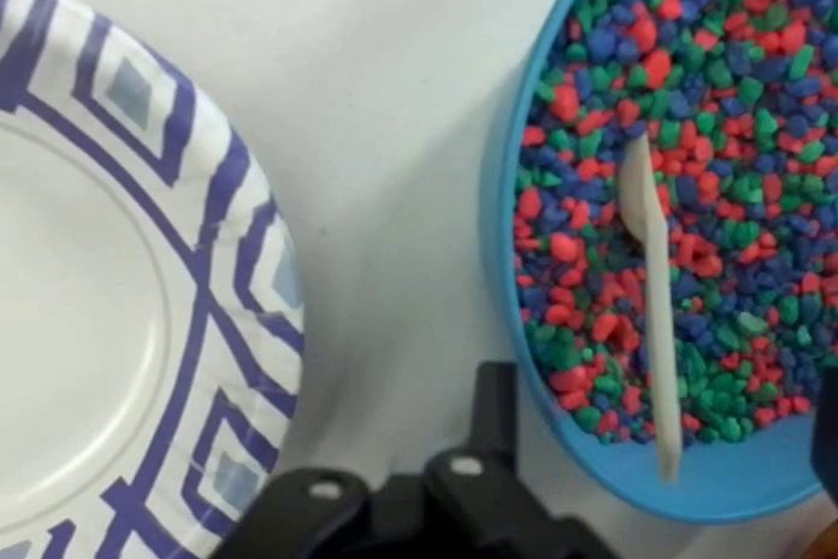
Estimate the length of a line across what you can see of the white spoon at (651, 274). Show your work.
True span: about 9.0 cm
Edge pixels: (631, 139), (680, 458)
Span in pixels = sqrt((680 - 631)^2 + (458 - 139)^2) = 323 px
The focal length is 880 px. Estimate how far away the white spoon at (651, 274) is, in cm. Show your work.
Distance from the camera = focal length * true span / span in pixels = 880 * 9.0 / 323 = 24.5 cm
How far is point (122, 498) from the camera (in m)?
0.211
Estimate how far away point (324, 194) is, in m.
0.235
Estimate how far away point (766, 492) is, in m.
0.258
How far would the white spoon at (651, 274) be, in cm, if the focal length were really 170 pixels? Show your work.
Distance from the camera = focal length * true span / span in pixels = 170 * 9.0 / 323 = 4.7 cm
